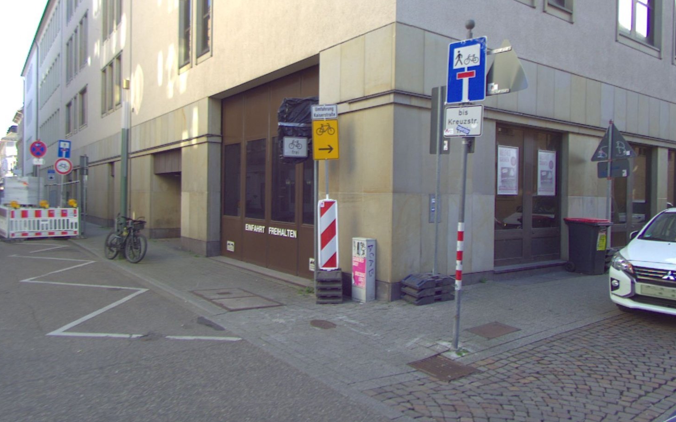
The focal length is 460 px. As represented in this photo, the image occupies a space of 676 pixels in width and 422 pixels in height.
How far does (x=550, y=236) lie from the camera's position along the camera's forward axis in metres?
9.47

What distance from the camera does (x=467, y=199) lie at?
774cm

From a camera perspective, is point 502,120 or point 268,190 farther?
point 268,190

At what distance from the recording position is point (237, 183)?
12.3m

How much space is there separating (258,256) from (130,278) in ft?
9.86

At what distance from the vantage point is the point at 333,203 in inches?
283

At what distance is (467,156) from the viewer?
25.4ft

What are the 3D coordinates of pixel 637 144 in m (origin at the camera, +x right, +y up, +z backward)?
(7.34, 1.58, -11.69)

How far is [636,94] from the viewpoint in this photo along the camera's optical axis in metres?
11.1

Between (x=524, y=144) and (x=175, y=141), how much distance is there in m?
9.83

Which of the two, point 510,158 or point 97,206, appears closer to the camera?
point 510,158

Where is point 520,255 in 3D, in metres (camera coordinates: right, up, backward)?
(3.41, -0.81, -8.86)

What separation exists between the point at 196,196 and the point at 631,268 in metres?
9.96

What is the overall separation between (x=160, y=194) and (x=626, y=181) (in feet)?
45.7

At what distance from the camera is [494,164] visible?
8.15 metres

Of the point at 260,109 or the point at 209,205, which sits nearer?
the point at 260,109

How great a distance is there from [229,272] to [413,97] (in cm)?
525

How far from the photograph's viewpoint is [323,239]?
717cm

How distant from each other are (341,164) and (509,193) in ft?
10.9

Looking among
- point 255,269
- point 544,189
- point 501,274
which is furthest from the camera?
point 255,269

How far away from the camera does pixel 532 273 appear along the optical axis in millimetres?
8885

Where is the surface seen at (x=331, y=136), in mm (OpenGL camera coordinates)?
(-110, 1152, -7265)

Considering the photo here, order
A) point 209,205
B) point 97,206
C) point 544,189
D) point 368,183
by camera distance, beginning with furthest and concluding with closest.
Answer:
point 97,206 → point 209,205 → point 544,189 → point 368,183
